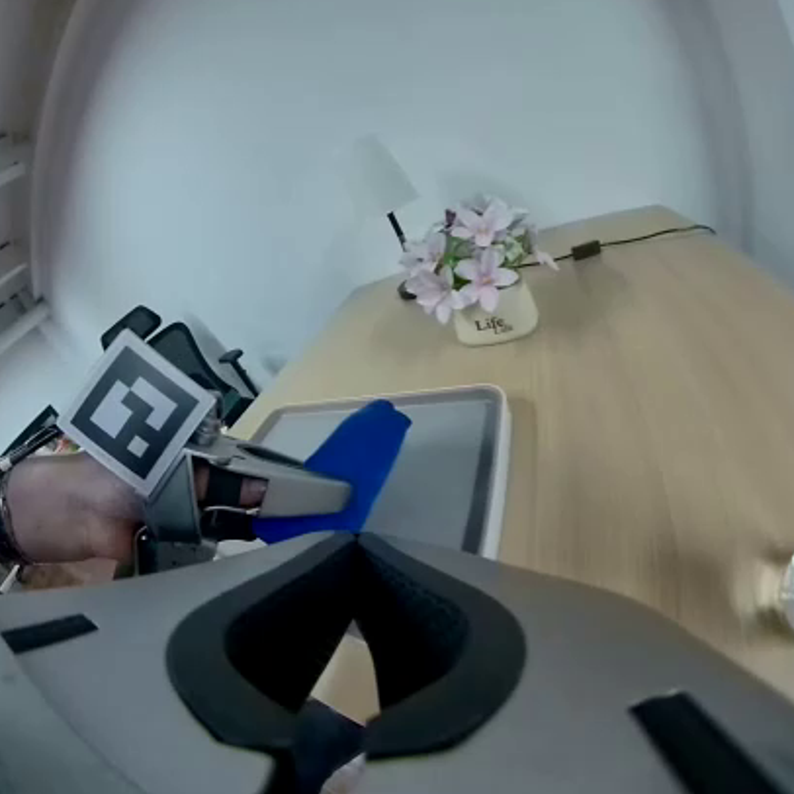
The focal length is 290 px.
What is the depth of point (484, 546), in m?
0.179
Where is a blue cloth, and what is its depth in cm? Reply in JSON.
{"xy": [358, 454], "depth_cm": 23.1}
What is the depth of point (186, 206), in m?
1.114
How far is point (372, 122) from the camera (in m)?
0.681
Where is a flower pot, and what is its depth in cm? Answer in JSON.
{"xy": [515, 315], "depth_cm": 37.2}
